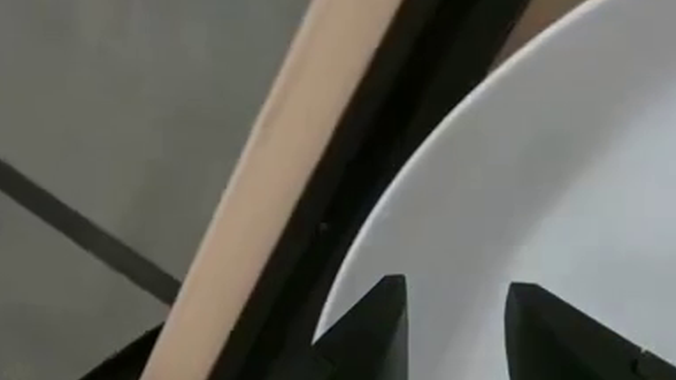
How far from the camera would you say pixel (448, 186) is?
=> 0.110 meters
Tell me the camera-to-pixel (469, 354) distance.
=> 0.133 meters
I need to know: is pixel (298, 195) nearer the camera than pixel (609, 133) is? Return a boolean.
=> false
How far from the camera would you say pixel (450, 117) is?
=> 0.100 meters
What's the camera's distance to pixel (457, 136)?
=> 0.103 meters
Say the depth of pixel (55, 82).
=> 1.211 meters
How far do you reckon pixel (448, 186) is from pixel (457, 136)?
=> 0.012 meters
